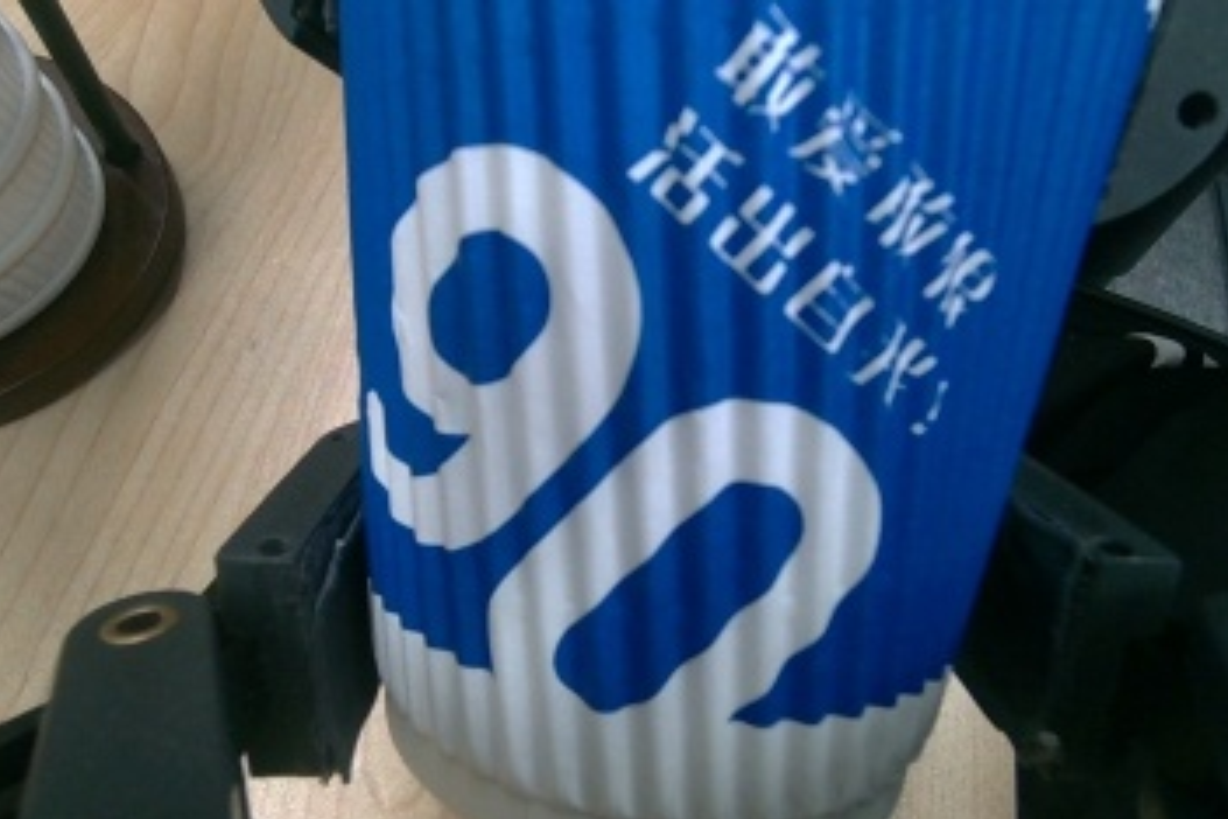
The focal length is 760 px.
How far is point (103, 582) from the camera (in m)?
0.157
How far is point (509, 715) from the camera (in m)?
0.063
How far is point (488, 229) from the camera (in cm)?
5.0
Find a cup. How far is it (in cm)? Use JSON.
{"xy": [722, 211], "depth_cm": 4.7}
